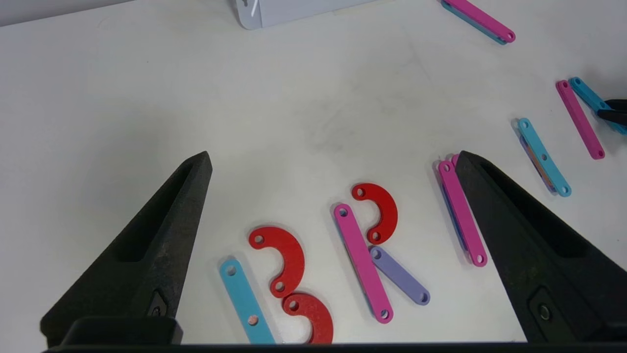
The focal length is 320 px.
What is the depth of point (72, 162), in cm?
29.4
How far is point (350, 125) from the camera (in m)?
0.372
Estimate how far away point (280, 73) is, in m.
0.366
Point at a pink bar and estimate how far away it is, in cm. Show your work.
Position in the image: (582, 124)
Endpoints: (559, 80), (600, 158)
Size in pixels = √((600 - 559)² + (158 - 80)²) = 88 px
Real size ≈ 12.6 cm
Depth = focal length × real size / size in pixels = 320 × 12.6 / 88 = 45.8 cm
